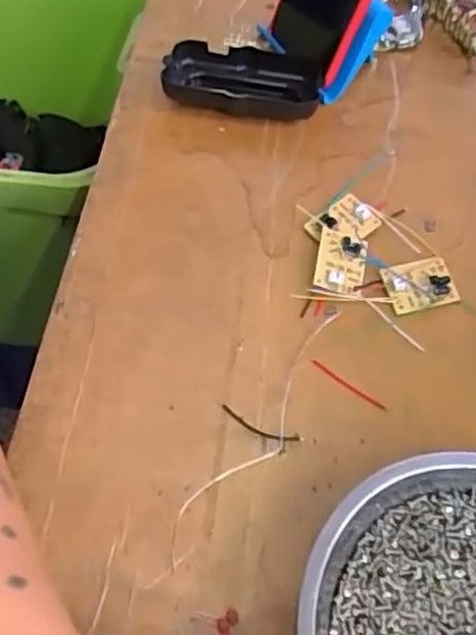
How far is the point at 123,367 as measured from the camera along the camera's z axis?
14.06 inches

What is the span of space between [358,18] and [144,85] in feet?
0.526

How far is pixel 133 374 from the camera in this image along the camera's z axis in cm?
35.4

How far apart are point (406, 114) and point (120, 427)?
29.8 centimetres

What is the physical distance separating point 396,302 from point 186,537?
172mm

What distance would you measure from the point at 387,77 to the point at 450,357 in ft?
0.770

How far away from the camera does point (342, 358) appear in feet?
1.187

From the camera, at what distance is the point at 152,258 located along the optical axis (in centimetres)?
39.4

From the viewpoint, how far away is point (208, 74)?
0.473m

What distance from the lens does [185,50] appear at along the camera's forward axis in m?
0.463

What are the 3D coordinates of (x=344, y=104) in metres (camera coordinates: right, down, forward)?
(0.078, -0.155, 0.467)

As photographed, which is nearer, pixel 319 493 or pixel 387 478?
pixel 387 478

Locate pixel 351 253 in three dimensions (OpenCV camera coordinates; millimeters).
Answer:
(68, -39, 390)

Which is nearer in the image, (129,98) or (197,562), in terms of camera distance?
(197,562)

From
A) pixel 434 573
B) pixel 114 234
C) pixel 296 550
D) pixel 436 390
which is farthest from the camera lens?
pixel 114 234

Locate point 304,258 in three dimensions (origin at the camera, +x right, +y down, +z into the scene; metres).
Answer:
(0.040, -0.036, 0.396)

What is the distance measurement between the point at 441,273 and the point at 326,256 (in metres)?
0.067

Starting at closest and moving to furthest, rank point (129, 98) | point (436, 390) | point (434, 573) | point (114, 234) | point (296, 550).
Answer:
point (434, 573) < point (296, 550) < point (436, 390) < point (114, 234) < point (129, 98)

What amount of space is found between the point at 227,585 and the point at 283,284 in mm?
161

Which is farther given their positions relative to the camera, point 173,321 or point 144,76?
point 144,76

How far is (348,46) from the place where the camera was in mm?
427

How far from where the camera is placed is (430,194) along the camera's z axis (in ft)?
1.400

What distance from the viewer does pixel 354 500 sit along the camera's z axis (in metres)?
0.285
